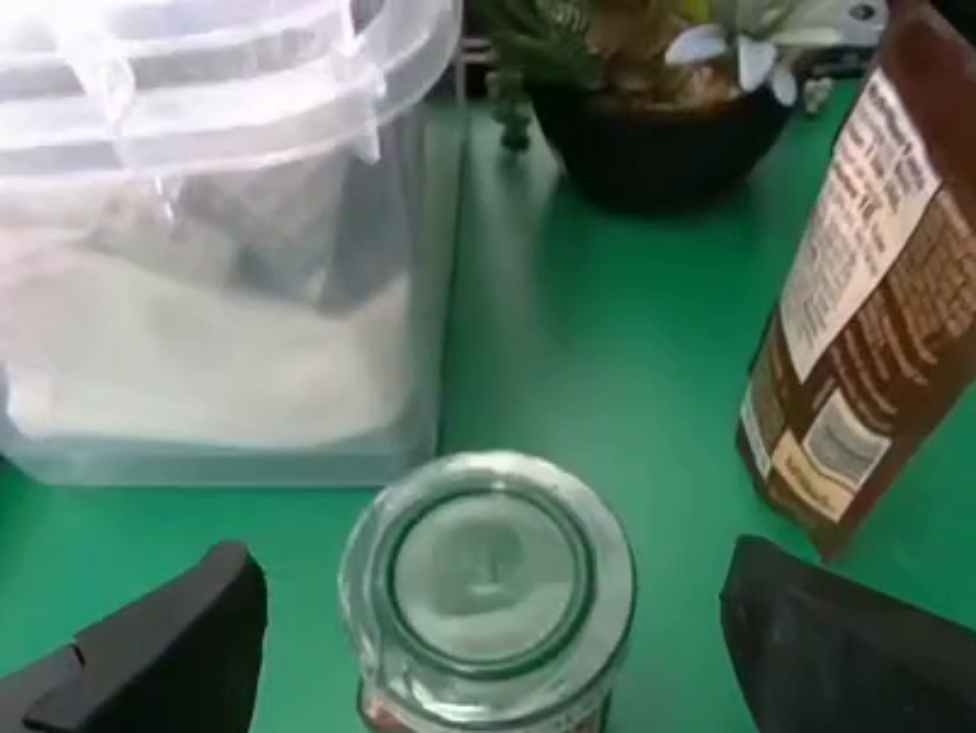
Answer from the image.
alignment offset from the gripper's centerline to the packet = 8.8 centimeters right, 4.3 centimeters up
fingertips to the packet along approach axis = 5.3 centimeters
